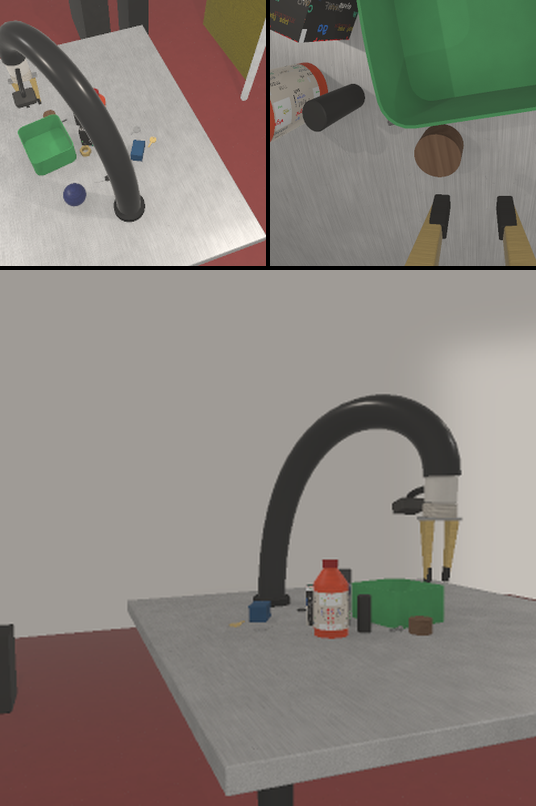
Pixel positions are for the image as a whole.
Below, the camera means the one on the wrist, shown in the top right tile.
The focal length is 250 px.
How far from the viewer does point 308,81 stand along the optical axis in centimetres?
23.4

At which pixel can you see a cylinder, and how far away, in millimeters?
(439, 151), 215 millimeters

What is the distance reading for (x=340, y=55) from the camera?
0.244 meters

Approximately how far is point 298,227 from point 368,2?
37.0 centimetres

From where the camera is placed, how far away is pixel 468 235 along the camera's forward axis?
277 millimetres

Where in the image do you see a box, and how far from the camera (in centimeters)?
(299, 9), 15.7 centimeters

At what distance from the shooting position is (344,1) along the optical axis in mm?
190

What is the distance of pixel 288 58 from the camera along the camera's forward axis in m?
0.267

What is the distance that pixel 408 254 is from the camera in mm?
321

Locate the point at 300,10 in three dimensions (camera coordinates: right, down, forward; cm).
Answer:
(-8.0, -8.5, 15.7)

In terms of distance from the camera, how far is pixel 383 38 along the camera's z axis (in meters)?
0.179

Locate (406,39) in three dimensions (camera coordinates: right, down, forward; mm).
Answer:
(0, -84, 214)

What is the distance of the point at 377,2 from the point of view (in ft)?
0.564

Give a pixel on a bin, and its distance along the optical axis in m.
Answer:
[466,20], 0.190 m
